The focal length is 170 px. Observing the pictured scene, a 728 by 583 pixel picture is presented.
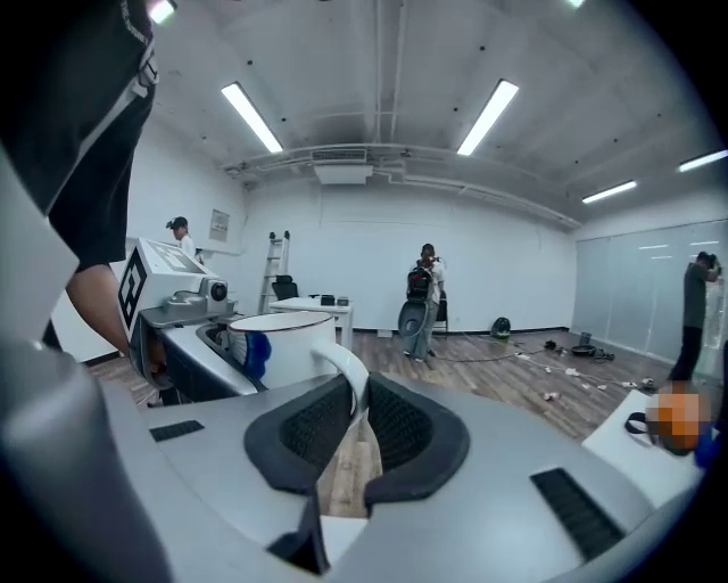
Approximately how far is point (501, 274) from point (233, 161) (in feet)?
19.87

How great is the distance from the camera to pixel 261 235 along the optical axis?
3524mm

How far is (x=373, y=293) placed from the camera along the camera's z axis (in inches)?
134.72

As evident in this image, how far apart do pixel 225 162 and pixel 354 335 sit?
440.1cm

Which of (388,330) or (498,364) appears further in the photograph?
(388,330)

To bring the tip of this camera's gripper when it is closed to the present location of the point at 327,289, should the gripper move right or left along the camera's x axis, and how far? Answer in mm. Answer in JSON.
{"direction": "left", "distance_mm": 655}

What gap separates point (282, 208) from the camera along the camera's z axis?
3.47 m

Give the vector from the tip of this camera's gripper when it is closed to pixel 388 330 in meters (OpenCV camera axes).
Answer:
(0.596, 0.821, 3.283)

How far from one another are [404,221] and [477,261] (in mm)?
1778

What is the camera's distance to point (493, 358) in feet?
7.04

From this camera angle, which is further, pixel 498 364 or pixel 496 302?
pixel 496 302

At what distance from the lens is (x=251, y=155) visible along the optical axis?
2.46 m

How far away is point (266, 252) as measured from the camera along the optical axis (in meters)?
3.52

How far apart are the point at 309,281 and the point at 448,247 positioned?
2966 mm

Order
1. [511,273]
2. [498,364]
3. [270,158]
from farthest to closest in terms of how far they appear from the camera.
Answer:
1. [511,273]
2. [270,158]
3. [498,364]

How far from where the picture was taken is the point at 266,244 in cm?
351.5

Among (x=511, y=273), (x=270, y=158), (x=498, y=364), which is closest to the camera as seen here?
(x=498, y=364)

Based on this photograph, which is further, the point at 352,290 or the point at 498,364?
the point at 352,290

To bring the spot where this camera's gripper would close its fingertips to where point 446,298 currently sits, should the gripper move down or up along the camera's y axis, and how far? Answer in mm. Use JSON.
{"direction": "down", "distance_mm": 174}

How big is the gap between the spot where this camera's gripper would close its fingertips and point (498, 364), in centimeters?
286.5

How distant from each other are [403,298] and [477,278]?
168.7cm

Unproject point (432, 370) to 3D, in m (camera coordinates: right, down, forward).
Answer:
(0.921, 1.041, 1.937)

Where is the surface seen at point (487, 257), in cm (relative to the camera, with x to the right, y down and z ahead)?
(277.4, -64.4, 319.3)

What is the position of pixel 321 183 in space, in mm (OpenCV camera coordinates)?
(-829, -2268, 3383)

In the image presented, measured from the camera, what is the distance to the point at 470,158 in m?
2.57

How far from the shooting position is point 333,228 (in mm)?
3416

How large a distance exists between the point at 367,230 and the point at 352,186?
1055 mm
